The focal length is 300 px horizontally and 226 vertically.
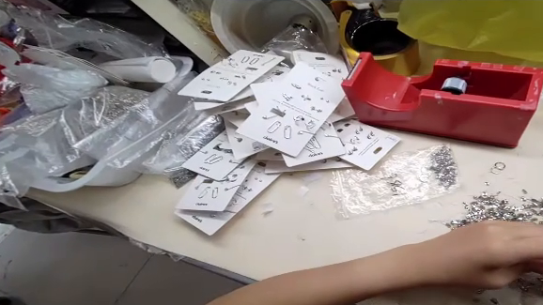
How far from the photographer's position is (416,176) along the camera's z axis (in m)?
0.318

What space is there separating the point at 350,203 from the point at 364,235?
0.050m

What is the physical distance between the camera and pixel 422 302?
251 millimetres

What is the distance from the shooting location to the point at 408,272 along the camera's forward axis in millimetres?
214

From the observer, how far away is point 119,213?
500mm

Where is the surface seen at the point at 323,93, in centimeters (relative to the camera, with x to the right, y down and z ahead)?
(6.0, -9.5, 36.4)

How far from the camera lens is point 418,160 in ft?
1.068

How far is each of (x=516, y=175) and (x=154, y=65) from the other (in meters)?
0.491

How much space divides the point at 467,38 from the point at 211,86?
1.017 ft

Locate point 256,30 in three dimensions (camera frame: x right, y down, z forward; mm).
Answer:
(-17, -247, 502)

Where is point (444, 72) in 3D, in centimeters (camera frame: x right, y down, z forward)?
(17.4, -11.5, 27.5)

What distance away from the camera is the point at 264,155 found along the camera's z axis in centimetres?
42.5

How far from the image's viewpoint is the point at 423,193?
0.993ft

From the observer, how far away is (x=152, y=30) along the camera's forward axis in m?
0.527

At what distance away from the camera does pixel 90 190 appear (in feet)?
1.797
